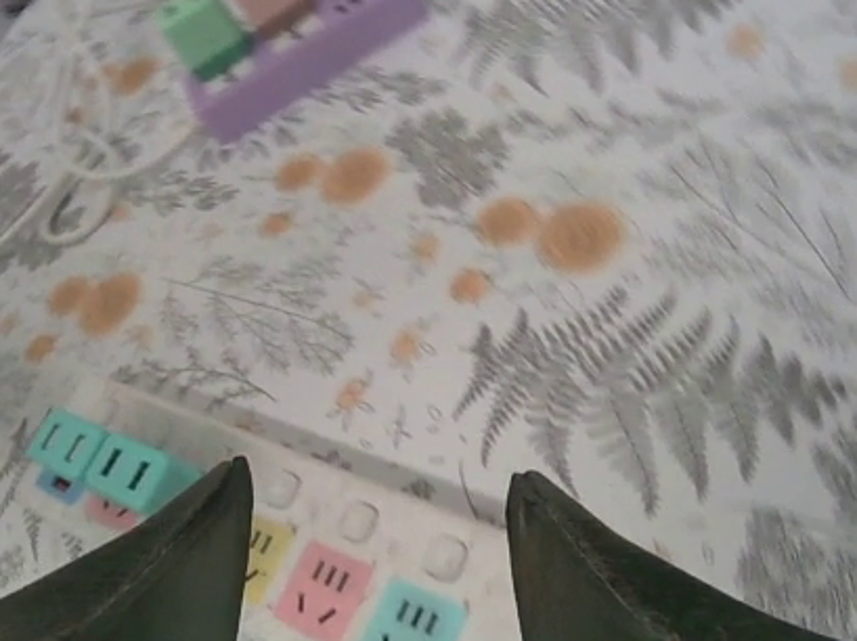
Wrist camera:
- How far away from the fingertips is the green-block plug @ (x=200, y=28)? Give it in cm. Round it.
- Looks like 43 centimeters.
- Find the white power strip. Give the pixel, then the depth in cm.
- (x=436, y=556), 31 centimeters
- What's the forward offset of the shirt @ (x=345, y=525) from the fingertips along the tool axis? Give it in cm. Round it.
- I can't see the shirt here.
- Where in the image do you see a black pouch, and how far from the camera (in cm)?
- I can't tell, because I don't see any black pouch.
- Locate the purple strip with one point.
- (x=332, y=38)
